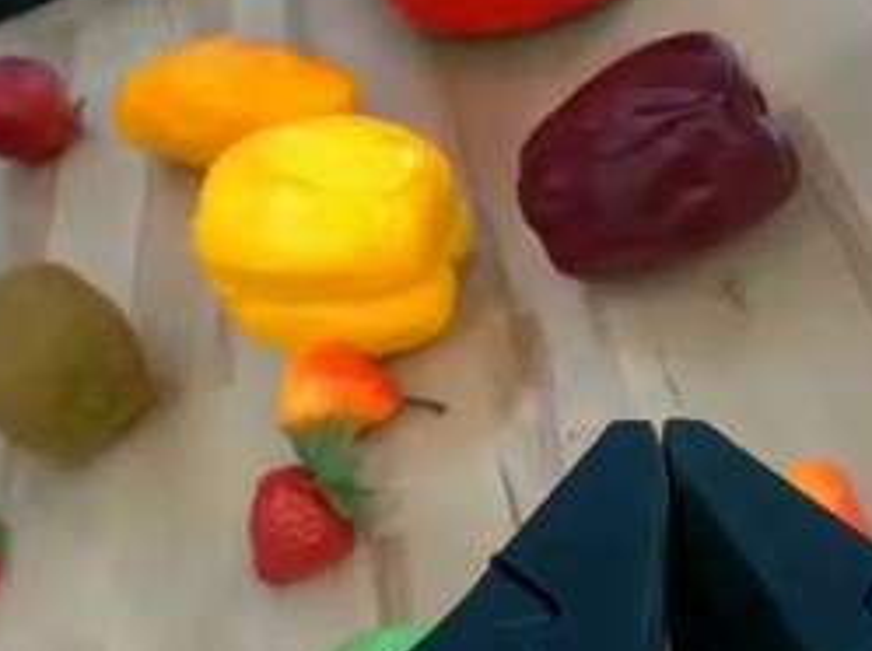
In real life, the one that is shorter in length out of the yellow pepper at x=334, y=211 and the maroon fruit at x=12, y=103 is the maroon fruit.
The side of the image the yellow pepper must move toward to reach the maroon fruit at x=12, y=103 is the left.
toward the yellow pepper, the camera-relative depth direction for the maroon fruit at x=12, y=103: closer
